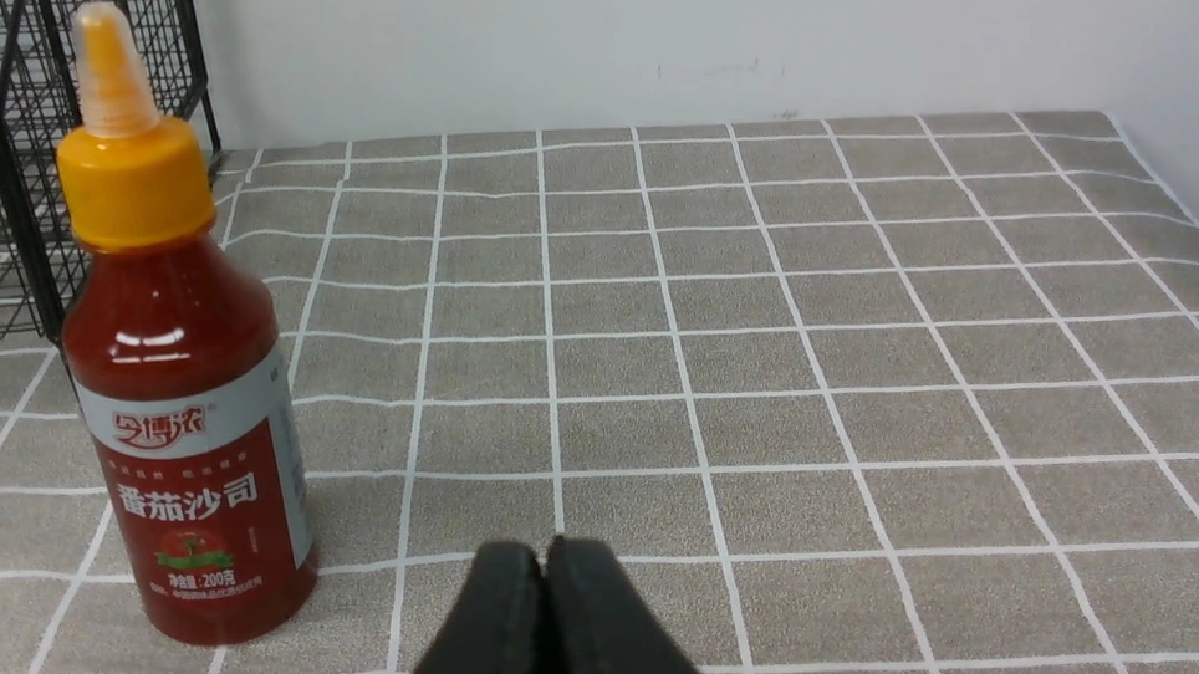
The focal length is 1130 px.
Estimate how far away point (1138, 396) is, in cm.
40.3
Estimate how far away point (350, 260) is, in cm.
49.6
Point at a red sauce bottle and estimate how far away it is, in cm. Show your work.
Position in the image: (169, 328)
Edges: (65, 353), (267, 291)
Size in the image = √((267 − 65)² + (353 − 291)²) = 211 px
Physical size ≈ 5.1 cm
Distance = focal length × physical size ÷ size in the image = 1130 × 5.1 ÷ 211 = 27.3 cm
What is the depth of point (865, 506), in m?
0.363
